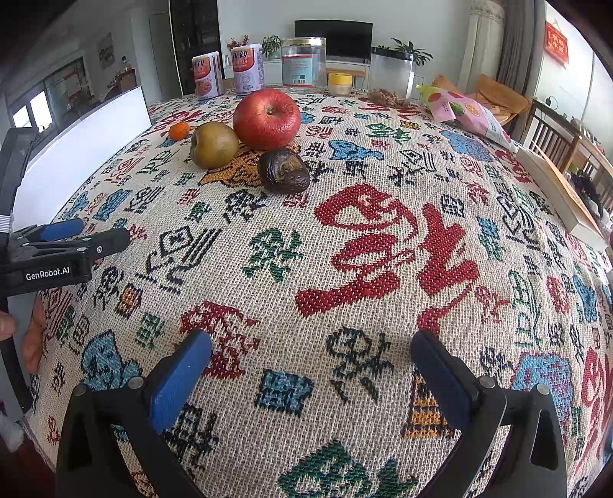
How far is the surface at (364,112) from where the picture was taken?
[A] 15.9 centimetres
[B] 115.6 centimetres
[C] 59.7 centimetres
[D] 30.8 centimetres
D
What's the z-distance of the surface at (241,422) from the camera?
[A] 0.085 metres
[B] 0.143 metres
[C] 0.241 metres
A
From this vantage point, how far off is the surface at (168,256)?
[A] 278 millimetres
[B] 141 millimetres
B
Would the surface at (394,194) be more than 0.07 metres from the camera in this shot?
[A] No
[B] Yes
B
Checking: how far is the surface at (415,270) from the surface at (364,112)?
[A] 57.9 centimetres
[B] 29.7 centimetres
B
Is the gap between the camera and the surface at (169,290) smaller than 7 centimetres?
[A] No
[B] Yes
A
